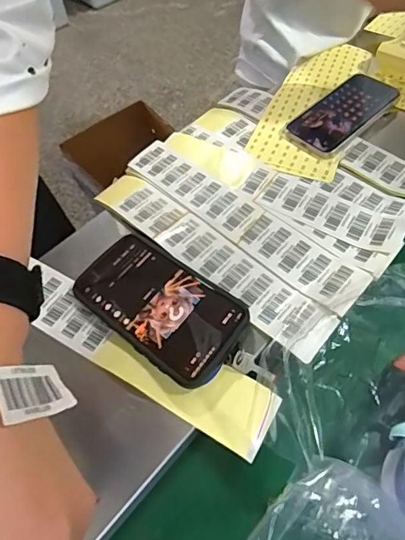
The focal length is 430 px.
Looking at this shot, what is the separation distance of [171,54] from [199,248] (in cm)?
164.6

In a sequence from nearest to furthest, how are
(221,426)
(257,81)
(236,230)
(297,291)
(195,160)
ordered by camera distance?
(221,426), (297,291), (236,230), (195,160), (257,81)

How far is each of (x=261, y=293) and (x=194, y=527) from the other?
178 millimetres

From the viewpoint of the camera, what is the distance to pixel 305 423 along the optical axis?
0.31 m

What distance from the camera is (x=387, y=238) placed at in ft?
1.32

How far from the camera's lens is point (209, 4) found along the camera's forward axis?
6.709 feet

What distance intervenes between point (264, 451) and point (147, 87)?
1586 mm

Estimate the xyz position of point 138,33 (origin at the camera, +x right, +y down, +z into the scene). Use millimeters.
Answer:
(-306, -1103, 1912)

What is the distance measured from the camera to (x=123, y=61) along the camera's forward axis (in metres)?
1.76

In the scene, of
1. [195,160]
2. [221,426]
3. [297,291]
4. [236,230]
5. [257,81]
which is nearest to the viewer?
[221,426]

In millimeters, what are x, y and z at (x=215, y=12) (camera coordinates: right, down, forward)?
(53, -1304, 2003)

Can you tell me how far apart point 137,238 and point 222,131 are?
7.15 inches

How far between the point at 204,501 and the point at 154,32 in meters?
2.03

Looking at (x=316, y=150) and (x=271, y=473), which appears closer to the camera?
(x=271, y=473)

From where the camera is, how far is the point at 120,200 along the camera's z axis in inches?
19.70

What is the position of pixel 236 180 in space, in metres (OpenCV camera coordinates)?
(0.039, -0.104, 0.489)

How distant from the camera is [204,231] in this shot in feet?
1.51

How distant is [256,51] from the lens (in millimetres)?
639

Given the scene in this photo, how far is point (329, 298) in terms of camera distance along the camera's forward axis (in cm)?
39.2

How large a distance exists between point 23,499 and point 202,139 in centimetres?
41.9

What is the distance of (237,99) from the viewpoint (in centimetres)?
58.0

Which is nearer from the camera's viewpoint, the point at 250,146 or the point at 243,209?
the point at 243,209

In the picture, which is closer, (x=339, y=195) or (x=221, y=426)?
(x=221, y=426)
